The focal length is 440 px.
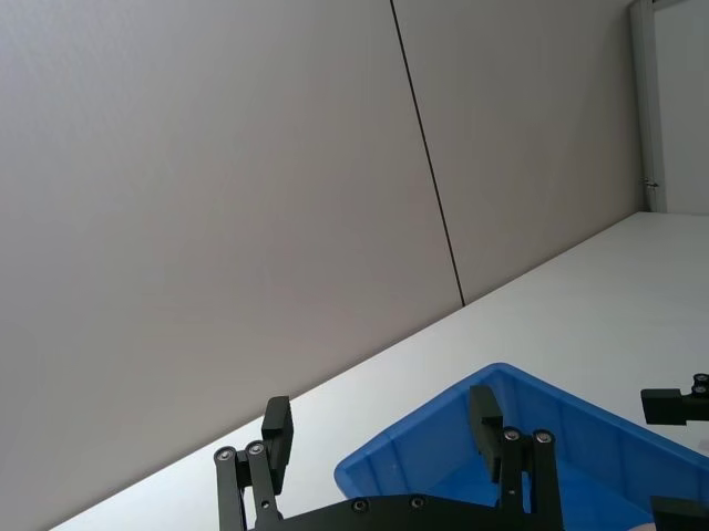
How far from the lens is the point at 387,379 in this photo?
0.525m

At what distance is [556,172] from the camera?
2.263 ft

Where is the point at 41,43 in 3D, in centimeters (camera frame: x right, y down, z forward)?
(-27.7, -18.9, 38.0)

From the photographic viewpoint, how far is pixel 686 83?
654mm

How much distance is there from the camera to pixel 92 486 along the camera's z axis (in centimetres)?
44.3

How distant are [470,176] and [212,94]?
1.173 feet

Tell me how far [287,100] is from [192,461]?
0.412m

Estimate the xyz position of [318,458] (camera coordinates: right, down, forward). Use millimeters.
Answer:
(-37, 197, 428)

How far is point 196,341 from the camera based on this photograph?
0.473 meters

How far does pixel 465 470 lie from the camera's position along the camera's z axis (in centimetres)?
36.0

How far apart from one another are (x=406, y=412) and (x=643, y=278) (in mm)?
383

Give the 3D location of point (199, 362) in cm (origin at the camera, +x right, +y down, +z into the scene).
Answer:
(-17.2, 11.4, 47.8)

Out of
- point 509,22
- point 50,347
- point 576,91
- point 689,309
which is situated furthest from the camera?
point 576,91

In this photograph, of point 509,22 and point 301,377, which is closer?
point 301,377

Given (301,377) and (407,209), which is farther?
(407,209)

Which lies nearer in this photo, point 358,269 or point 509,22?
point 358,269

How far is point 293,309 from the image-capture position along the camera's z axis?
0.522m

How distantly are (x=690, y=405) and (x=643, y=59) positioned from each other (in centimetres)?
67.7

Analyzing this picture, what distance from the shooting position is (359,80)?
0.522m

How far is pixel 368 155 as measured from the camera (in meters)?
0.541

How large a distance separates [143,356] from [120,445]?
9.7cm

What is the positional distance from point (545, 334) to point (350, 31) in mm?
429

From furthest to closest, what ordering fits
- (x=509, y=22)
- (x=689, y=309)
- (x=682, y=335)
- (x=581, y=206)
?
(x=581, y=206)
(x=509, y=22)
(x=689, y=309)
(x=682, y=335)
